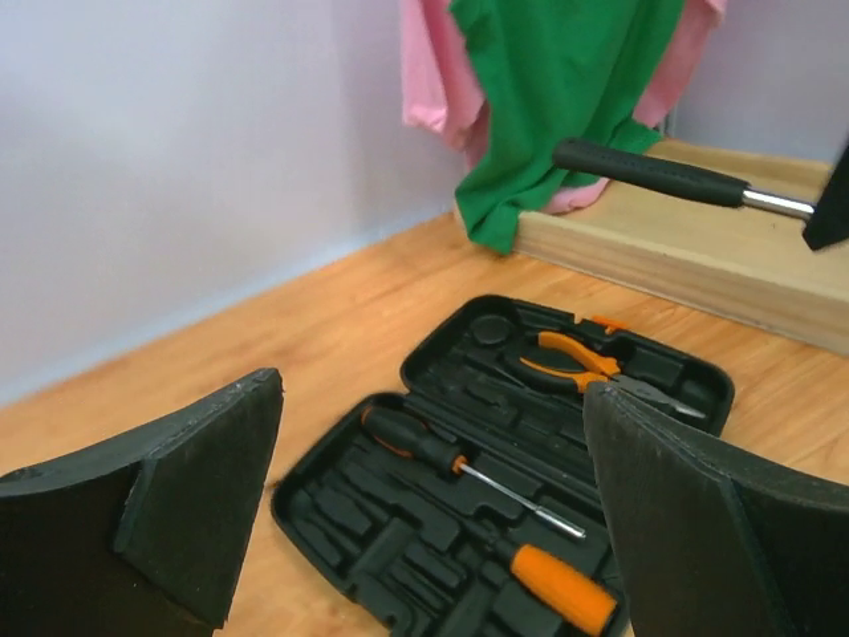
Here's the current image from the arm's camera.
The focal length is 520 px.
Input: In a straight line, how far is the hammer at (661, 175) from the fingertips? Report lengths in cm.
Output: I'd put it at 19.9 centimetres.
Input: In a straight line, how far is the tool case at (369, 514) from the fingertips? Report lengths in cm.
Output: I'd put it at 25.9 centimetres.
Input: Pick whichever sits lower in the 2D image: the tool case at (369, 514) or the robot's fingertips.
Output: In the 2D image, the tool case at (369, 514) appears lower than the robot's fingertips.
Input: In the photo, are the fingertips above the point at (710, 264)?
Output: No.
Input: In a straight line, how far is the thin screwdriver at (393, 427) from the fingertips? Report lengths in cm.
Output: I'd put it at 27.5 centimetres.
